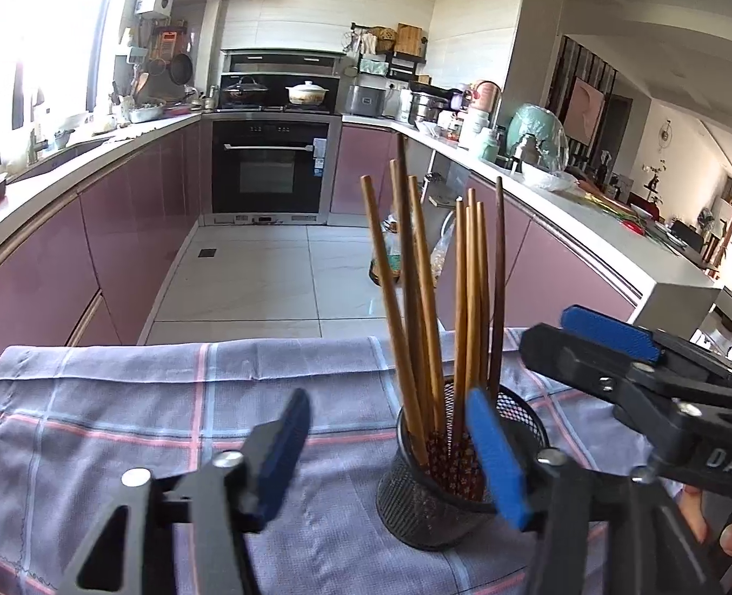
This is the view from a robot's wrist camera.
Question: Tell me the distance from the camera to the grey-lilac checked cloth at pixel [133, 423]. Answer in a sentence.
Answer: The distance between the camera and the grey-lilac checked cloth at pixel [133, 423] comes out to 0.22m.

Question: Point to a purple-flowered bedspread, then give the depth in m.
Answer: This photo doesn't show any purple-flowered bedspread.

